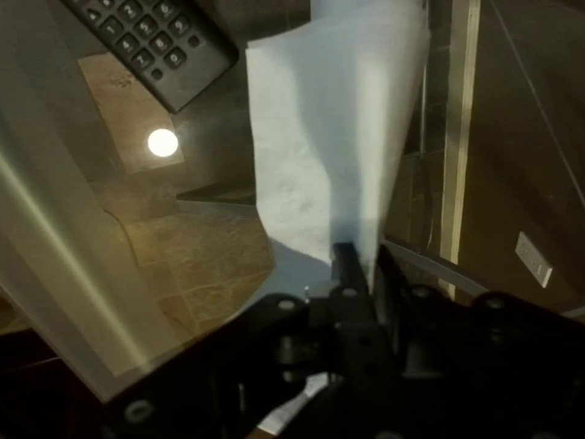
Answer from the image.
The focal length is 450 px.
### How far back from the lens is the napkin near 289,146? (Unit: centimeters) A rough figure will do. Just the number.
17

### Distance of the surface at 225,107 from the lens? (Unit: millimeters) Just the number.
300

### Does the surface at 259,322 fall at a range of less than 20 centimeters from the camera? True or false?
True.

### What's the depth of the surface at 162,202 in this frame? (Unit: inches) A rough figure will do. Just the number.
13

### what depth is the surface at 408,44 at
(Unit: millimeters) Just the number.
148

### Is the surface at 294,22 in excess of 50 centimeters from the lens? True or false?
False.

